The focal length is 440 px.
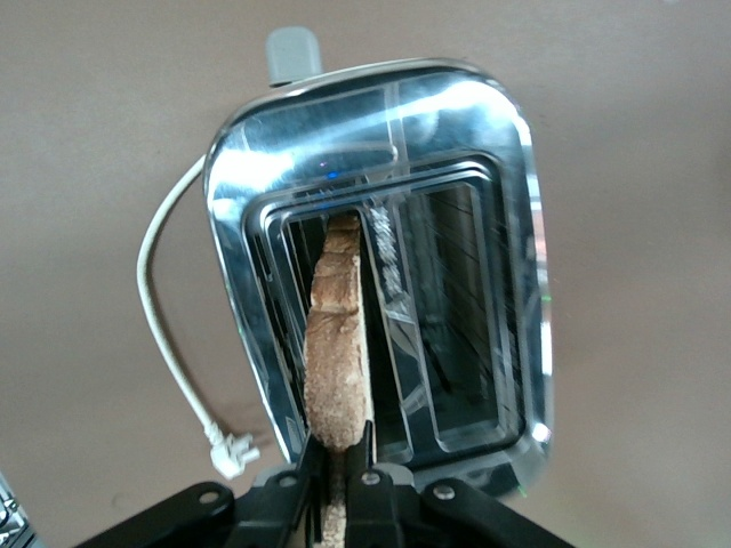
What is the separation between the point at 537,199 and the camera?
20.3cm

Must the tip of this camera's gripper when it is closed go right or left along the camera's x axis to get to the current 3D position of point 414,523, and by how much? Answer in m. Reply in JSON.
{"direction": "right", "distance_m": 0.021}

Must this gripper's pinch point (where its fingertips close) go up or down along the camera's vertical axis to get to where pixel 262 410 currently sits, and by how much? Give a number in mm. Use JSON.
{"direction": "down", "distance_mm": 64}

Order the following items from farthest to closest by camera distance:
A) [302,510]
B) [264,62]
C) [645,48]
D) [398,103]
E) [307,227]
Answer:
[645,48], [264,62], [307,227], [398,103], [302,510]

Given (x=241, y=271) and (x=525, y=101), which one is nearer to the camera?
(x=241, y=271)

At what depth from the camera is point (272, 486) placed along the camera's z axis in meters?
0.115

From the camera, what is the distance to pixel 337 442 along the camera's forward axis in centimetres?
14.1

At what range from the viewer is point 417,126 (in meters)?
0.184

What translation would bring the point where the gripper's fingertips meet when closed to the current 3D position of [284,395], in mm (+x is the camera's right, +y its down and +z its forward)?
(-31, -5, 53)

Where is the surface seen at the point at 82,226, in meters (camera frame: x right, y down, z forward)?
(-0.235, -0.043, 0.360)

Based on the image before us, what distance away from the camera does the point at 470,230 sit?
20.6 centimetres

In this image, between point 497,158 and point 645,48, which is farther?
point 645,48

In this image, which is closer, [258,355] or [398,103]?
[398,103]

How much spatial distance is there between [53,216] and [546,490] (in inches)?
21.81

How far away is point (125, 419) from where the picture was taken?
1.366 ft

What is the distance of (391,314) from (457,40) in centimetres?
25.1

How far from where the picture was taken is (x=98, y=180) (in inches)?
13.82

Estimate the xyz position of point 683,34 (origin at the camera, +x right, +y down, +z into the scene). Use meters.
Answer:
(0.257, -0.199, 0.359)

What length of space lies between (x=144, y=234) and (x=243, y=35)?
0.177 metres

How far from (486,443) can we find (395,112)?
0.177 m

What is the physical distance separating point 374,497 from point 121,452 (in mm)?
417

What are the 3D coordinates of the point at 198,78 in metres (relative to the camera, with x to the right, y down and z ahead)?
(-0.131, -0.153, 0.336)

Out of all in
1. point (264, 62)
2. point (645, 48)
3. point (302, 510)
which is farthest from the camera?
point (645, 48)

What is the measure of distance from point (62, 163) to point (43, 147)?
0.64 inches

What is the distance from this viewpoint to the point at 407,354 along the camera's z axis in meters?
0.218

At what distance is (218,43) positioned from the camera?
330mm

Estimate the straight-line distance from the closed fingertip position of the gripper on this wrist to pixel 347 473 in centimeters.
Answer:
3.8
